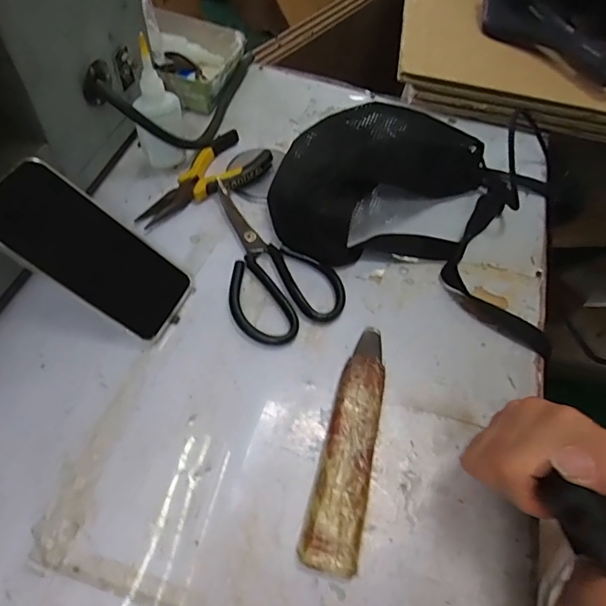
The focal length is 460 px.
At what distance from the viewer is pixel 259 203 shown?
49.4cm

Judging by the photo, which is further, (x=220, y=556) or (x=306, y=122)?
(x=306, y=122)

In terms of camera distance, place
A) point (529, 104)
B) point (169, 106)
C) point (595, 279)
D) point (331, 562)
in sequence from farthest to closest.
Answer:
point (595, 279) → point (529, 104) → point (169, 106) → point (331, 562)

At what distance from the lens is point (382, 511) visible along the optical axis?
1.120 feet

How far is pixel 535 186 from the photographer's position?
1.738 ft

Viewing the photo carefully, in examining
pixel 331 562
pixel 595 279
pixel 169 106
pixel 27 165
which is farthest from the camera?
pixel 595 279

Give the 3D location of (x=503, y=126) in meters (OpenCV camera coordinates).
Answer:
(0.253, -0.223, 0.583)

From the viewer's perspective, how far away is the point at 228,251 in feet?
1.48

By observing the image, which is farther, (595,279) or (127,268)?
(595,279)

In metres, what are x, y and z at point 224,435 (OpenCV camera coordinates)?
(-0.062, 0.104, 0.362)

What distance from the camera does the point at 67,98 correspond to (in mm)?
398

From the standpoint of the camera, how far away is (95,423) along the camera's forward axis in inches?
14.20

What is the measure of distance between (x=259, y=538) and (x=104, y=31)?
44.9cm

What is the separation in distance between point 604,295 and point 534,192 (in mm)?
720

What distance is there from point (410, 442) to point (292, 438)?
3.72 inches

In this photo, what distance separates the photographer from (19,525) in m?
0.32

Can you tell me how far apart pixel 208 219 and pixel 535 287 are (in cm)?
33.7

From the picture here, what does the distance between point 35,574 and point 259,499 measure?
0.15 metres

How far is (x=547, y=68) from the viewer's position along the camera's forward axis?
1.982 ft

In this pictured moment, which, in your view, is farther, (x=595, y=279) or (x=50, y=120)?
(x=595, y=279)

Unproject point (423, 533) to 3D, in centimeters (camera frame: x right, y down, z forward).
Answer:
(8.8, 16.8, 33.6)

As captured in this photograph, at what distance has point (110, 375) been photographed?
381 millimetres

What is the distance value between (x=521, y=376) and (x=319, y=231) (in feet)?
0.73
